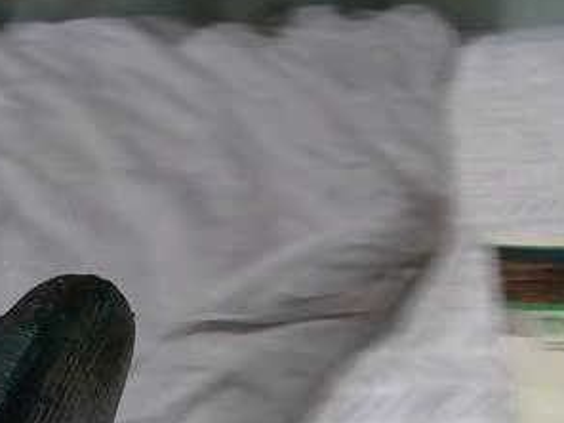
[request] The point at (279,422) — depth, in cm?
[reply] 46.7
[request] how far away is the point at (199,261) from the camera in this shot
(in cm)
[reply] 62.3
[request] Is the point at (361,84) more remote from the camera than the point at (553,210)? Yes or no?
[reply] Yes.
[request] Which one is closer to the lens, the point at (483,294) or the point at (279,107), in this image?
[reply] point at (483,294)
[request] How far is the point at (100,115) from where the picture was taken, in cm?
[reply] 93.7
